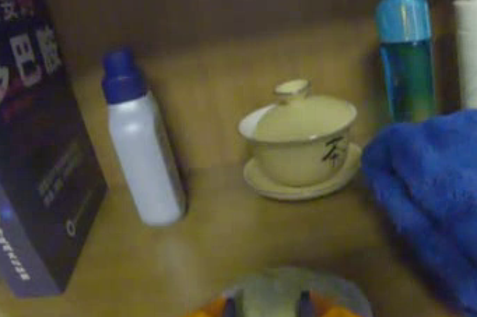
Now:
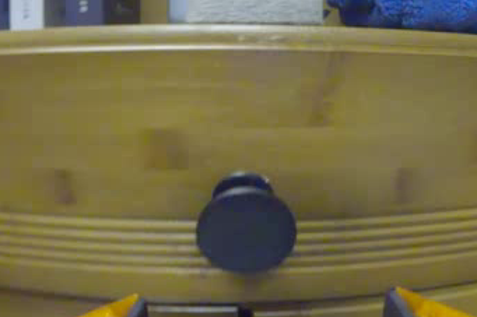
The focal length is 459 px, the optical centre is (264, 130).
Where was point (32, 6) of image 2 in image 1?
out of view
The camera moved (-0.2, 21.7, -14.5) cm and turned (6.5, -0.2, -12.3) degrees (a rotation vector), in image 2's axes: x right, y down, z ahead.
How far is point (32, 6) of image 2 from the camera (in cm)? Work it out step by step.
In image 1: out of view, so can't triangulate
Depth: about 36.6 cm
